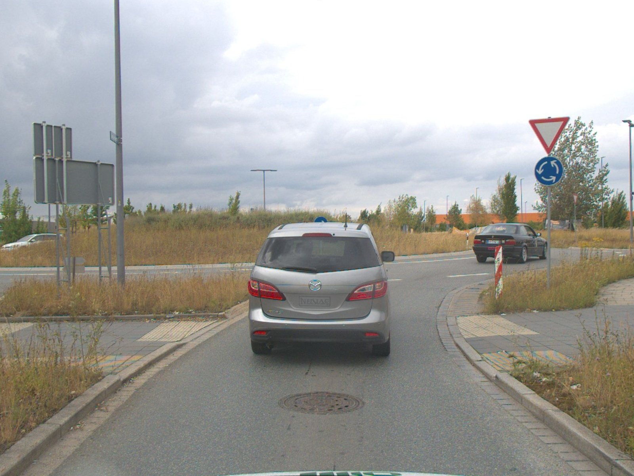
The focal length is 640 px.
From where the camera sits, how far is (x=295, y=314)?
7.13 meters

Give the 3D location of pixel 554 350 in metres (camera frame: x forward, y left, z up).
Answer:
(7.82, -2.90, -1.30)

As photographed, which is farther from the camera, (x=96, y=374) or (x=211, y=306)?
(x=211, y=306)

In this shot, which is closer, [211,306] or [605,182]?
[211,306]

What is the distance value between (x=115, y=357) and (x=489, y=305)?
268 inches

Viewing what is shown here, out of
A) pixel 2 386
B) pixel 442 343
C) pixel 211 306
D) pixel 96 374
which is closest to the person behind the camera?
pixel 2 386

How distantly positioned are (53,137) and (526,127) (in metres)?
9.88

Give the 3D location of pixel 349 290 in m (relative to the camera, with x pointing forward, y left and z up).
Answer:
(7.15, -0.36, -0.56)

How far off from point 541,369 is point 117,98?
9354 millimetres

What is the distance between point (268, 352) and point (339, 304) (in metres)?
0.98

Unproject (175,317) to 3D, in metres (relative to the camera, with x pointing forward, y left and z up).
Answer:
(10.90, 2.41, -1.28)

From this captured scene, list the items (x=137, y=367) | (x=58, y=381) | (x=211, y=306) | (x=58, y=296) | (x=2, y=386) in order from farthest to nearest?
(x=58, y=296) → (x=211, y=306) → (x=137, y=367) → (x=58, y=381) → (x=2, y=386)

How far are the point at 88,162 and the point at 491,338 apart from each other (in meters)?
9.28

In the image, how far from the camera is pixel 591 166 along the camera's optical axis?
59754 millimetres

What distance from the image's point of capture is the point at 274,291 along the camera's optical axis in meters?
7.29

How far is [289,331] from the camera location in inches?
280

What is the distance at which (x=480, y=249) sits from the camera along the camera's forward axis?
21.6 m

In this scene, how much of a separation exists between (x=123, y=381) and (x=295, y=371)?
1.86 metres

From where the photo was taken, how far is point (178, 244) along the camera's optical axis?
88.4ft

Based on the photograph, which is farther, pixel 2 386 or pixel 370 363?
pixel 370 363

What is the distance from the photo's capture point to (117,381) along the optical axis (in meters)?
6.23

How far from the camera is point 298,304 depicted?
715 cm

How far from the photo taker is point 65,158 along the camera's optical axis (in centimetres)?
1319
